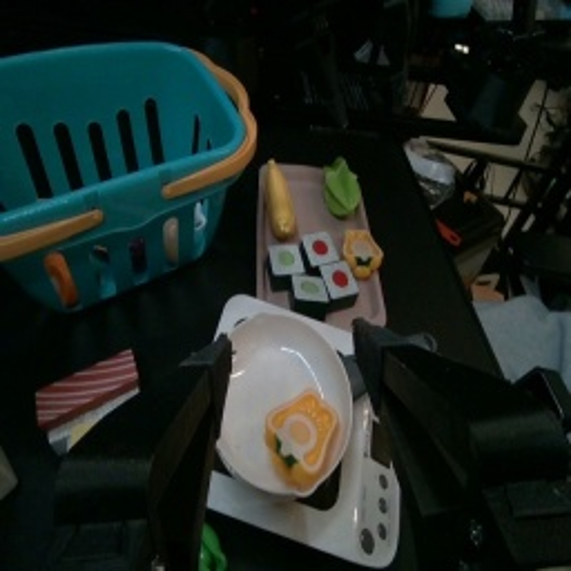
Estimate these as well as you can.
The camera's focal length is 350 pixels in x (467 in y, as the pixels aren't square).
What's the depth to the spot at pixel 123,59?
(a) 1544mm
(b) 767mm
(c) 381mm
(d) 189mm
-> c
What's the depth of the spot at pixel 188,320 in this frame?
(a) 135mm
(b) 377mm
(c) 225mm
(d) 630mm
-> b
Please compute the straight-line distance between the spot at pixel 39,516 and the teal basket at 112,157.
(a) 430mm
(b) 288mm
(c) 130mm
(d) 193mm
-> b
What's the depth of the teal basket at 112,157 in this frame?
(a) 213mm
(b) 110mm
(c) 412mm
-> c
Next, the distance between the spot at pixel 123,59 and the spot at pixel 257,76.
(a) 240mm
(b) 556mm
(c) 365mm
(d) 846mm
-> a
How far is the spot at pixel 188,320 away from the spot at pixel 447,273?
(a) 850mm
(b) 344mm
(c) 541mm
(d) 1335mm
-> b
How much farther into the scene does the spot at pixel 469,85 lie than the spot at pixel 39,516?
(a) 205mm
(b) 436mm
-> b
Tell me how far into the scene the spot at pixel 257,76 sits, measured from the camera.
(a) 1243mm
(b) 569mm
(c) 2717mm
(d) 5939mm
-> b
